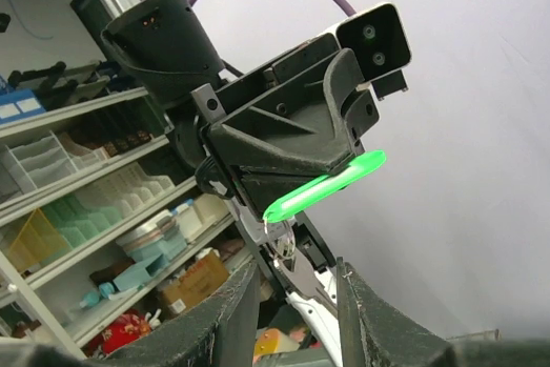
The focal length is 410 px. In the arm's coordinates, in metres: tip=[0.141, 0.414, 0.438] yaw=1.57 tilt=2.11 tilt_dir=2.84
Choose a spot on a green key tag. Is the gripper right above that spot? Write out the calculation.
Green key tag: at (322, 187)
Where the gripper would land: (297, 271)
Gap right in the image ≈ 0.022 m
Gap up in the image ≈ 0.007 m
Image right, in the arm's axes = (cos(yaw), sin(yaw)) = (cos(1.57), sin(1.57)) = (0.001, 1.000)
Image up, in the arm's axes = (-sin(yaw), cos(yaw)) = (-1.000, 0.001)
Move = gap right * image right + gap up * image up = 0.022 * (0.001, 1.000) + 0.007 * (-1.000, 0.001) = (-0.007, 0.022) m
Goal = tip + move = (0.141, 0.414) + (-0.007, 0.022) = (0.134, 0.436) m
Distance to move = sqrt((-0.007)^2 + 0.022^2) = 0.023 m
Lined up (within 0.02 m)? 0.023 >= 0.02, so no
